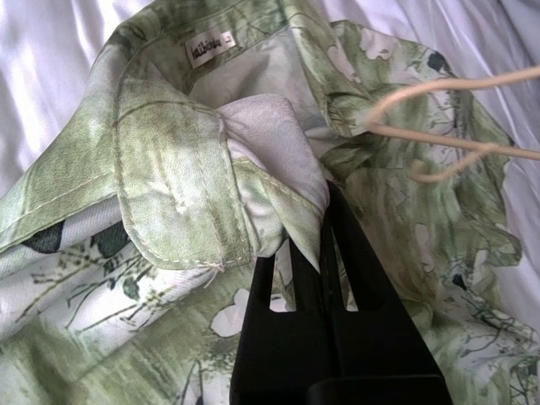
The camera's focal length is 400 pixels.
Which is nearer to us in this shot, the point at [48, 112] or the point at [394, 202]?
point at [48, 112]

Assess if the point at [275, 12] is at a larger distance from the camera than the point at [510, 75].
Nope.

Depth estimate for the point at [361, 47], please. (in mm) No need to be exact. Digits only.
346

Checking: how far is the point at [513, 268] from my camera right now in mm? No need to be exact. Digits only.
420

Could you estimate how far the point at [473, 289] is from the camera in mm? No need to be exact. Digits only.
351

